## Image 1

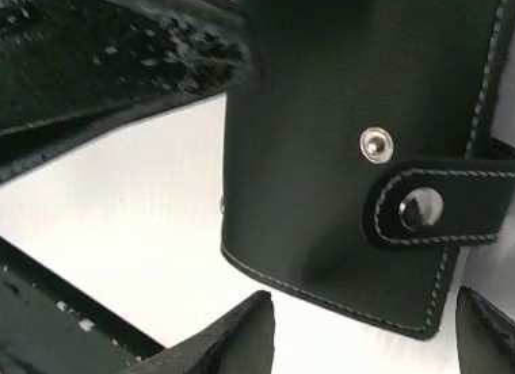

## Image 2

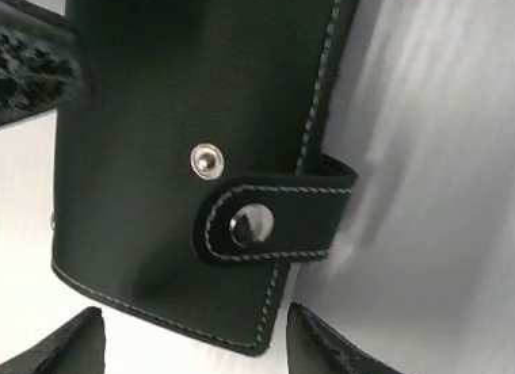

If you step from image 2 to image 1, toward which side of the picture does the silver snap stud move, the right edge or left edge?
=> Right edge.
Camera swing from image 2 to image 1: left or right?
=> Left.
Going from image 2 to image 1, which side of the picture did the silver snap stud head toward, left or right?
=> Right.
